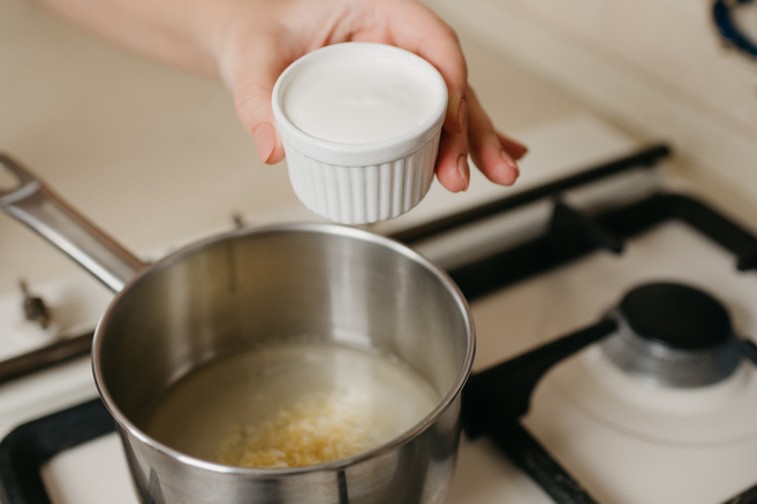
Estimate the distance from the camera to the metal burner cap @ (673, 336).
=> Around 25.3 inches
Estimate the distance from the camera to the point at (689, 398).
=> Around 25.5 inches
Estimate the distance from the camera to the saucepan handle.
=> Around 24.4 inches
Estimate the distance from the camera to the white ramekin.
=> Around 20.4 inches
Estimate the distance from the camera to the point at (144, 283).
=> Around 23.9 inches
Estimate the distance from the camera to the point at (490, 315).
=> Around 27.5 inches
